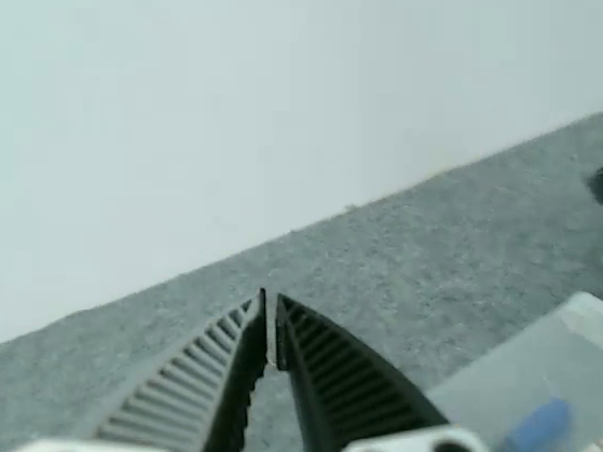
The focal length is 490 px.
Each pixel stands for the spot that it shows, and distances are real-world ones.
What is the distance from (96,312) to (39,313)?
6.2 centimetres

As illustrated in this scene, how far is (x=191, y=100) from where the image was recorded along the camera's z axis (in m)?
0.45

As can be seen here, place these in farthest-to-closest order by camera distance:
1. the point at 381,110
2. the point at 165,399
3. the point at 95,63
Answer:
the point at 381,110, the point at 95,63, the point at 165,399

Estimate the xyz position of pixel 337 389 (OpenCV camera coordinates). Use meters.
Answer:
(0.007, 0.031, 0.092)

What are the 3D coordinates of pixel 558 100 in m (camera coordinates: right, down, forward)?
(0.311, -0.152, 0.586)

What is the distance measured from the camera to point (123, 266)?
525 mm

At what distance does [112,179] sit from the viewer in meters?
0.47

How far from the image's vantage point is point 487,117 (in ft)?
1.87

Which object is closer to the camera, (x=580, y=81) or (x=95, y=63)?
(x=95, y=63)

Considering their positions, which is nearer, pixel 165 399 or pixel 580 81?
pixel 165 399

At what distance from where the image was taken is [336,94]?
19.66 inches

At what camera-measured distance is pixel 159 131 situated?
18.07 inches

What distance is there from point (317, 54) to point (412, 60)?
108 mm

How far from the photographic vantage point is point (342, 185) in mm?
563

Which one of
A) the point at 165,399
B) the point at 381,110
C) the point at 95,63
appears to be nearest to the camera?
the point at 165,399

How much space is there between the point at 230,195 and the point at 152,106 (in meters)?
0.12

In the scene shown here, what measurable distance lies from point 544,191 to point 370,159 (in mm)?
183

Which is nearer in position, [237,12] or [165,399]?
[165,399]

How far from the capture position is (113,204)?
0.48 metres

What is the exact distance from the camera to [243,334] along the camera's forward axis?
0.355 ft

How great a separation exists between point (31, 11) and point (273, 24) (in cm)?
19.8

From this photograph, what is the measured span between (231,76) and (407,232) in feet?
0.76

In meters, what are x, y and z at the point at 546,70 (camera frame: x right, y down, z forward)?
(0.285, -0.181, 0.562)
